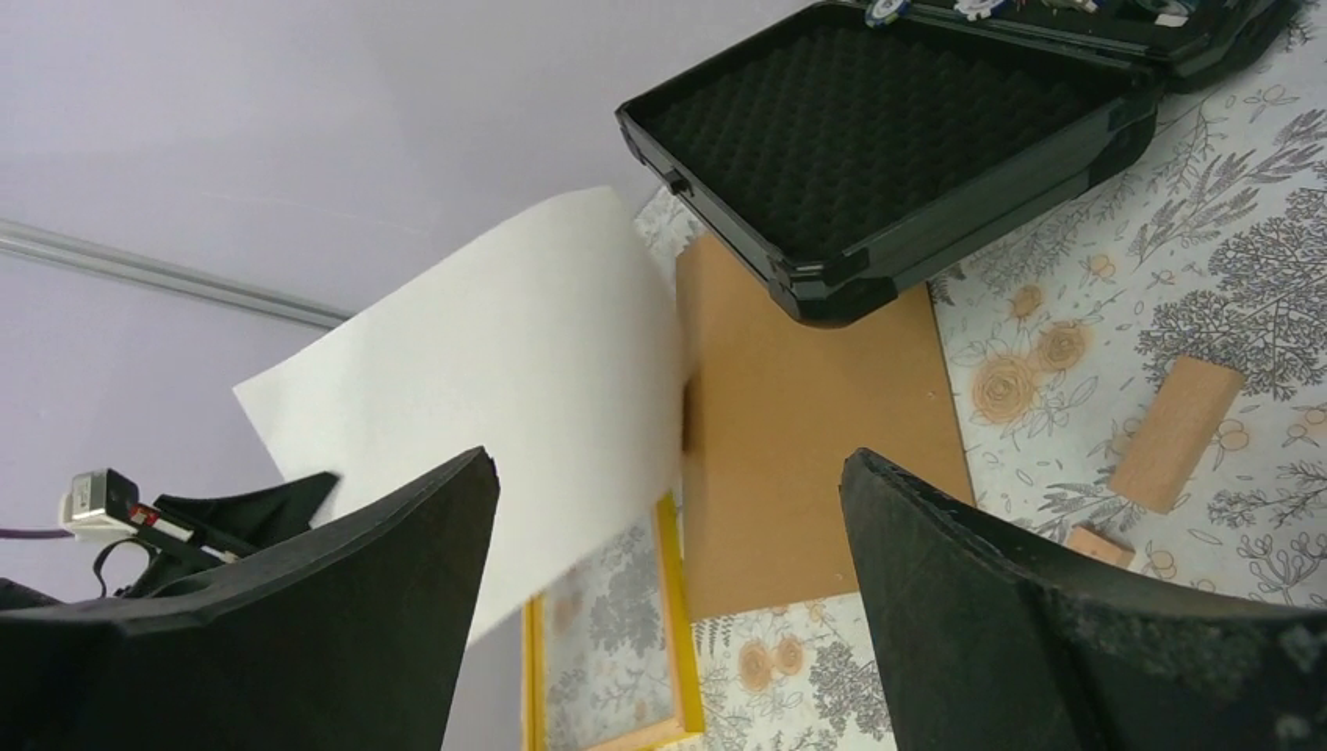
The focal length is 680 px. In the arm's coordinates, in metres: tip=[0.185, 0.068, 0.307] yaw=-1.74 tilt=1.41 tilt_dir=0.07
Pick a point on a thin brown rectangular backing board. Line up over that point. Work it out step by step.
Thin brown rectangular backing board: pixel (803, 395)
Where the gripper would land: (1221, 573)
Offset right in the image ≈ -0.246 m
Offset up in the image ≈ 0.172 m
Image right, in the arm's axes = (cos(yaw), sin(yaw)) = (cos(-1.74), sin(-1.74)) = (-0.168, -0.986)
Image up, in the arm's axes = (-sin(yaw), cos(yaw)) = (0.986, -0.168)
Move = offset right * image right + offset up * image up = -0.246 * (-0.168, -0.986) + 0.172 * (0.986, -0.168) = (0.211, 0.214) m
New position = tip + move = (0.185, 0.068) + (0.211, 0.214) = (0.396, 0.282) m
Distance to move = sqrt(0.211^2 + 0.214^2) = 0.301 m
Already lined up (within 0.02 m)? 0.301 >= 0.02, so no
